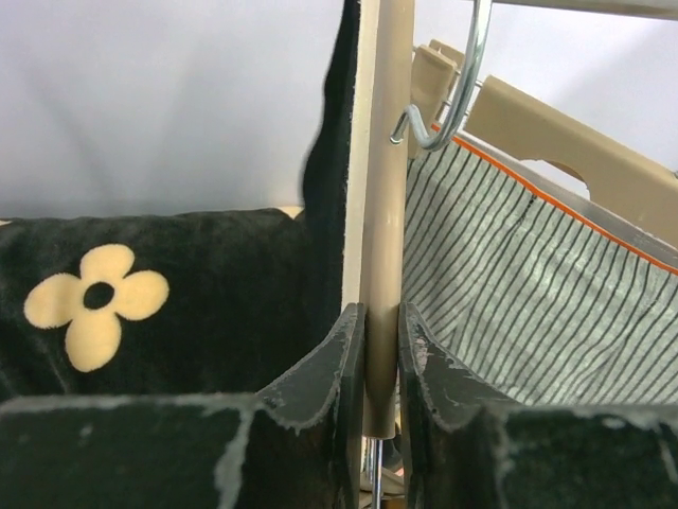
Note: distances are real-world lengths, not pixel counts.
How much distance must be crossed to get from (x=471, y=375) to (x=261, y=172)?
18.86 inches

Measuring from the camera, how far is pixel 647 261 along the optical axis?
8.37 inches

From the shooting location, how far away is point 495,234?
23.8 centimetres

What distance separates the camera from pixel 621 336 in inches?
9.28

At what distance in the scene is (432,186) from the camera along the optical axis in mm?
234

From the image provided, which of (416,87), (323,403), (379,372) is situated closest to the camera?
(323,403)

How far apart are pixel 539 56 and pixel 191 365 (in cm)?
46.7

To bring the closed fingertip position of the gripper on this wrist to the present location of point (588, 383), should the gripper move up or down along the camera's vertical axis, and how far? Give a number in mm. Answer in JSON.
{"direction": "down", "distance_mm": 58}

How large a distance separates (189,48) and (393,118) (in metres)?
0.341

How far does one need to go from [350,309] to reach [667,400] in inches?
8.69

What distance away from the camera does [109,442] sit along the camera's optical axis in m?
0.035

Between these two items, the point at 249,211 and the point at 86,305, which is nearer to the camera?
the point at 86,305

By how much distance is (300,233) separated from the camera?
509 millimetres

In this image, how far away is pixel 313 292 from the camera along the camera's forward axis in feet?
1.521

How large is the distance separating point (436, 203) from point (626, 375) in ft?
0.486

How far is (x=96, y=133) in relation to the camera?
18.23 inches

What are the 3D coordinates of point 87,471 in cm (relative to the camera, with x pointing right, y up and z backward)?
(-1.7, -1.5, -3.3)

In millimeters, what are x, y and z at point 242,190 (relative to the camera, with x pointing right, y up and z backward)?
(-112, 75, -553)

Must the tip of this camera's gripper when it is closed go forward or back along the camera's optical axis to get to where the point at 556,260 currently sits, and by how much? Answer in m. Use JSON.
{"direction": "forward", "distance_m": 0.085}

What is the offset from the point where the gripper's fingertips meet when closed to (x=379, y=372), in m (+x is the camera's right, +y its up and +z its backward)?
(-0.003, -0.014, 0.022)

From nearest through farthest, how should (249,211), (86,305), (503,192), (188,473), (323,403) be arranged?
1. (188,473)
2. (323,403)
3. (503,192)
4. (86,305)
5. (249,211)

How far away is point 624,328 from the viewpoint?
0.763 ft

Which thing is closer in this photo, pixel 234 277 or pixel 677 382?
pixel 677 382

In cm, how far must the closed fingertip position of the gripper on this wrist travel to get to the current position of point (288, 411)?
8.1

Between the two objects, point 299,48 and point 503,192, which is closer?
point 503,192

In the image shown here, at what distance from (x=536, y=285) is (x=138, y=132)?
40.2 cm

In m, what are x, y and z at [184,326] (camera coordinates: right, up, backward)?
(-0.130, -0.061, -0.406)
